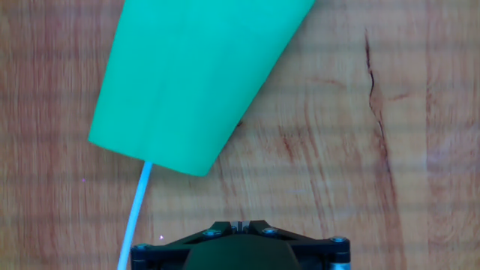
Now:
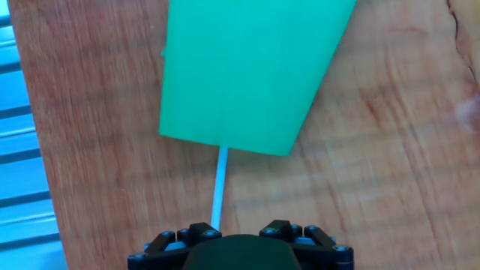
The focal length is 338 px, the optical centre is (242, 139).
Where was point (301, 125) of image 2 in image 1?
[219, 151]
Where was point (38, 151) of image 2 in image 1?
out of view
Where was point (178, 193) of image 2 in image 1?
[101, 195]
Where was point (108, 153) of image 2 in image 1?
[43, 149]
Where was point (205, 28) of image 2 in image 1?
[145, 51]
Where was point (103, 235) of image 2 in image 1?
[27, 224]
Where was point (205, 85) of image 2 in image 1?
[137, 102]
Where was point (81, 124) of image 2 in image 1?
[23, 119]
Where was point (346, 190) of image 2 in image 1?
[256, 215]
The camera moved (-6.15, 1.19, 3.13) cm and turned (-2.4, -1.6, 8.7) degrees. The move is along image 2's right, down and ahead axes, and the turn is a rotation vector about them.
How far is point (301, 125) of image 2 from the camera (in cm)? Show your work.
Match in image 1: (219, 151)
Lens distortion: small
Corrected for the turn = (219, 151) rotated by (2.4, 1.6, -8.7) degrees = (229, 140)
Shift in x = 229 - 301 = -72 px
Pixels from centre = 229 - 242 = -13 px
Depth = (focal length × move right - pixels from centre × move ahead) / shift = (338 × (-6.15) - (-13) × 3.13) / (-72) = (-2078.7 - (-40.69)) / (-72) = -2038.01 / (-72) = 28.3 cm
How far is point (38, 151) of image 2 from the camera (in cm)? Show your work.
Match in image 1: out of view, so can't triangulate
Estimated depth ≈ 31.2 cm
